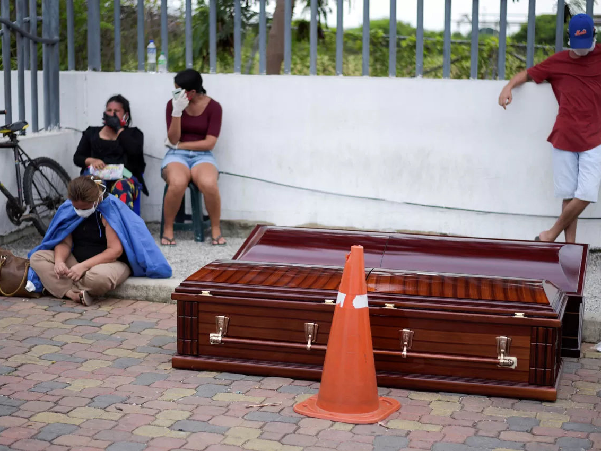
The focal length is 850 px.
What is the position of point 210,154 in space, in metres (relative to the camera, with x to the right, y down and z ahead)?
(-0.85, -0.67, 8.03)

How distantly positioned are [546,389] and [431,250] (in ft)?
4.08

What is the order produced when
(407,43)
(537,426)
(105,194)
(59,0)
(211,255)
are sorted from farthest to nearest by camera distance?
(407,43) → (59,0) → (211,255) → (105,194) → (537,426)

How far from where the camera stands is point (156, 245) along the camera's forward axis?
646cm

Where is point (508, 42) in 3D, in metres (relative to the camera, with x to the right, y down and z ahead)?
(2.01, -1.77, 8.19)

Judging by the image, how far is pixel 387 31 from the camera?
16589 millimetres

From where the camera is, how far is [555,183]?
281 inches

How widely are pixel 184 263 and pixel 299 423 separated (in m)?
3.24

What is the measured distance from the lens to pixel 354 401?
4.26 meters

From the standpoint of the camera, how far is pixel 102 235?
20.7ft

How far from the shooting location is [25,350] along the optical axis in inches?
207

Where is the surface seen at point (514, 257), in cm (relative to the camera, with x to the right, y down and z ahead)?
(133, 20, 528)

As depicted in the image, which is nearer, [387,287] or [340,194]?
[387,287]

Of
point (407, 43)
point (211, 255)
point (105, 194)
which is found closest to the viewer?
point (105, 194)

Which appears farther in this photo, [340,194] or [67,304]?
[340,194]

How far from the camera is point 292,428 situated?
4149mm

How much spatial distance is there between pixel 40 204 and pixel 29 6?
6.88 feet

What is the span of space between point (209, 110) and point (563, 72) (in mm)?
3186

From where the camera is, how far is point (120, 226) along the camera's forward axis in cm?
625

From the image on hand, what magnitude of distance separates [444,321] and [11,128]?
15.2 ft

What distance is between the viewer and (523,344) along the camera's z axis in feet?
14.7

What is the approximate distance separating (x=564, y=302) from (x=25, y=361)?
3166 millimetres

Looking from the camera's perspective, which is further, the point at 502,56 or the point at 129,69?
the point at 129,69
